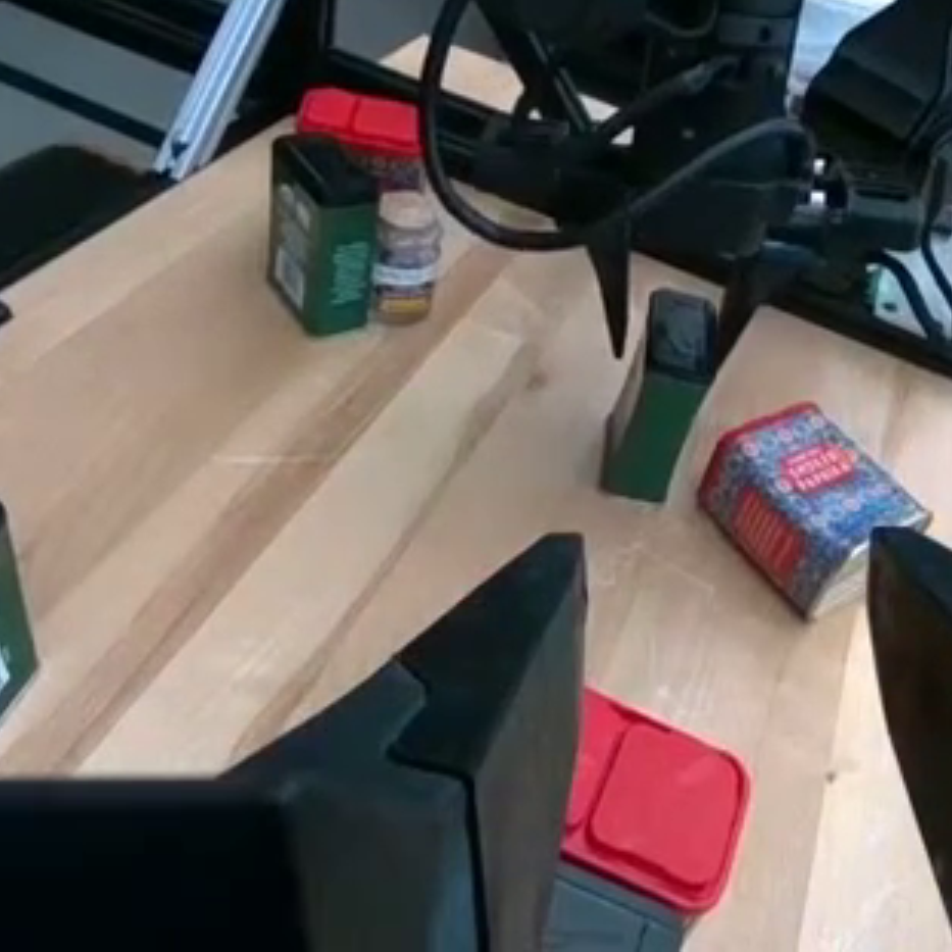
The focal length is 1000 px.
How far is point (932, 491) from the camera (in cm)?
52.3
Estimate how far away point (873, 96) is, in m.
0.502
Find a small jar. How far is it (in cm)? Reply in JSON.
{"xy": [408, 212], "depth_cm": 48.4}
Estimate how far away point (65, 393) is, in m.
0.422
